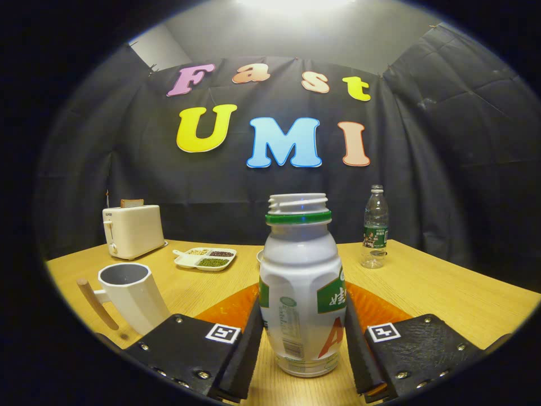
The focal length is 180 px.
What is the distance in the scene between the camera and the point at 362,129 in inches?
32.51

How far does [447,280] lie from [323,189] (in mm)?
664

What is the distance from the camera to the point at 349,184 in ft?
2.660

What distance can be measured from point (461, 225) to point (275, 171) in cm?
91.8

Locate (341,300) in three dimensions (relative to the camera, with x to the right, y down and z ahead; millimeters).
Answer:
(40, 68, 90)

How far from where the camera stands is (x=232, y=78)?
85.3 centimetres

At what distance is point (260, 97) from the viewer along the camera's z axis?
0.839 metres

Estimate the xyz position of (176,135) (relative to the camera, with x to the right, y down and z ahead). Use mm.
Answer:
(-521, -406, 834)

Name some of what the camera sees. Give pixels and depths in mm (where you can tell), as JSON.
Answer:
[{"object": "bottle", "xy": [301, 293], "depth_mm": 85}, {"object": "cup", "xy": [129, 296]}, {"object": "table", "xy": [447, 287], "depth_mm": 181}, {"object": "orange coaster", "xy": [377, 307], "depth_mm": 81}]

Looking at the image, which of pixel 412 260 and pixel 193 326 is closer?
pixel 193 326

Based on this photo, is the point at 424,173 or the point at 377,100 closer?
the point at 424,173

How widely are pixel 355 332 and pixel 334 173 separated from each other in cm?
82.5

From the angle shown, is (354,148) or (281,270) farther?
(354,148)

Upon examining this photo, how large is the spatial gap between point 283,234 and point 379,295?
27.7 cm

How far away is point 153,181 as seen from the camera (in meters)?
0.821

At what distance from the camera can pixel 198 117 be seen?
0.838 meters

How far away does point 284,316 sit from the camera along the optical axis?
8.8 centimetres

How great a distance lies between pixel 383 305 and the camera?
82mm
